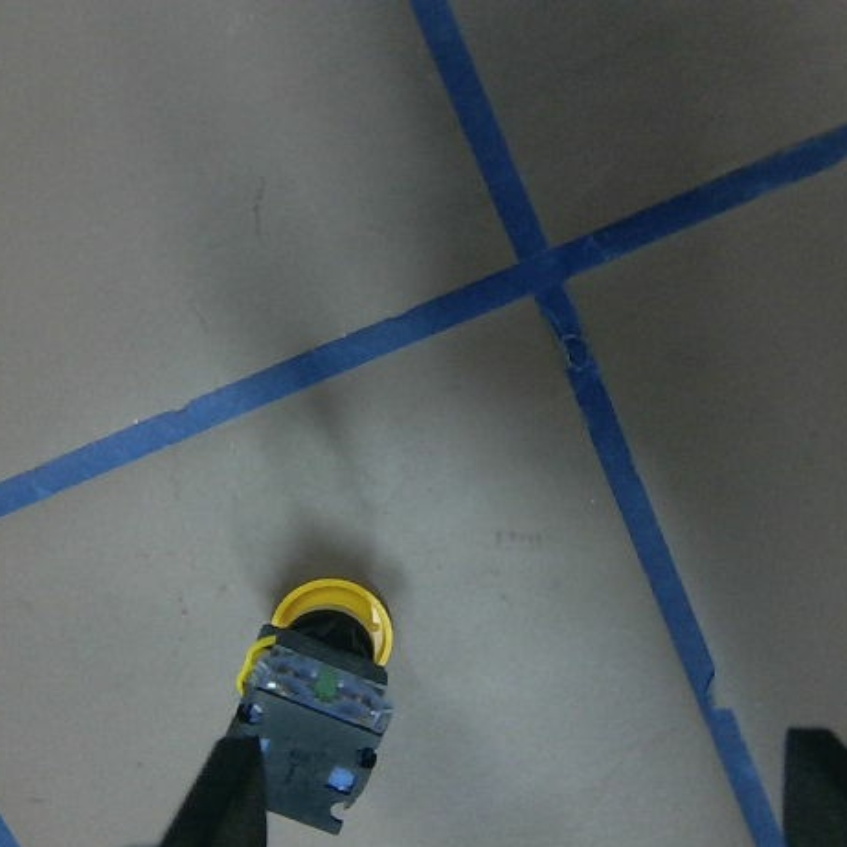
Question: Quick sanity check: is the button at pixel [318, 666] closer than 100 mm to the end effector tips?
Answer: yes

